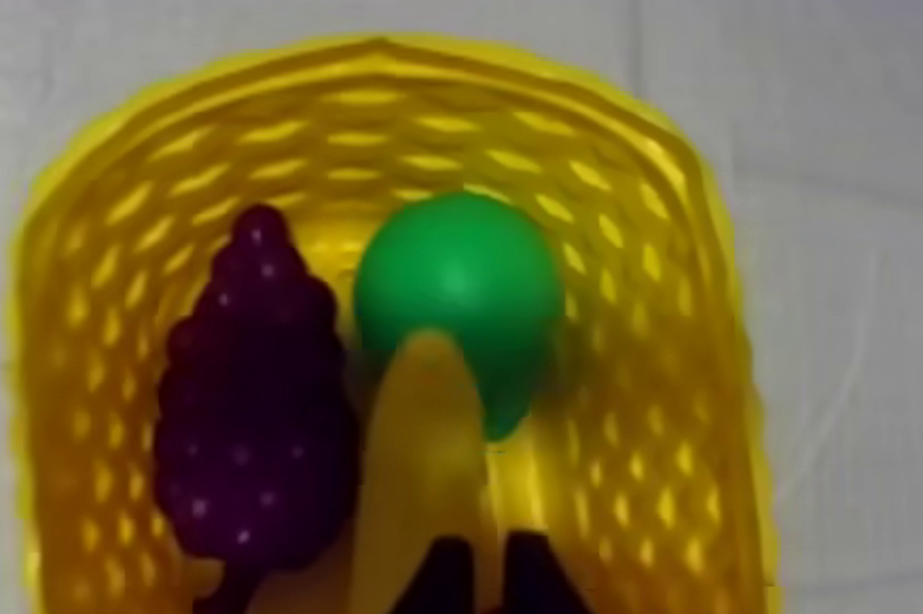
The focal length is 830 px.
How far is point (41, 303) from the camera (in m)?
0.17
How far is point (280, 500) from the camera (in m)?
0.21
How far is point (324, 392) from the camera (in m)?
0.23
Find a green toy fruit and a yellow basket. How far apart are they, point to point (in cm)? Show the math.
Green toy fruit: at (460, 278), depth ≈ 23.6 cm
Yellow basket: at (337, 128), depth ≈ 22.4 cm
Offset in the image plane ≈ 5.5 cm
Depth offset = 23.6 - 22.4 = 1.2 cm
Distance = √(offset in the image plane² + depth offset²) = √(5.5² + 1.2²) = 5.6 cm
